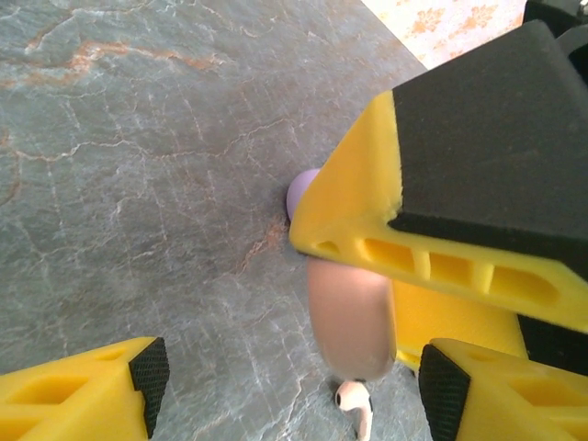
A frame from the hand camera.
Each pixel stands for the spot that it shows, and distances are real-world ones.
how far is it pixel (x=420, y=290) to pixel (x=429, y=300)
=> 0.5 centimetres
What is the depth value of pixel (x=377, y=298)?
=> 8.4 centimetres
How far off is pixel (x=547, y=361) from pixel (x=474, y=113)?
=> 8.0 centimetres
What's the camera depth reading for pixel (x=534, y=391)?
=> 6.8 centimetres
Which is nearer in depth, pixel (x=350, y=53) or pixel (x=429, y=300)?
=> pixel (x=429, y=300)
